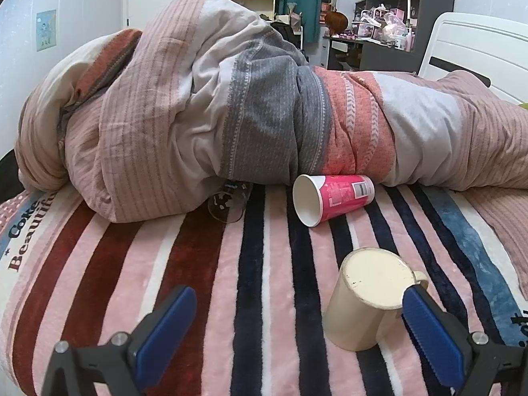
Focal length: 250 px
How broad is the pink paper cup at [331, 197]?
=> About 67mm.
What would a ruler say the pink paper cup at [331, 197] is, lengthwise?
=> About 138mm.
Kindly provide the distance between the pink paper cup at [331, 197] and the rolled duvet at [260, 124].
=> About 147mm.
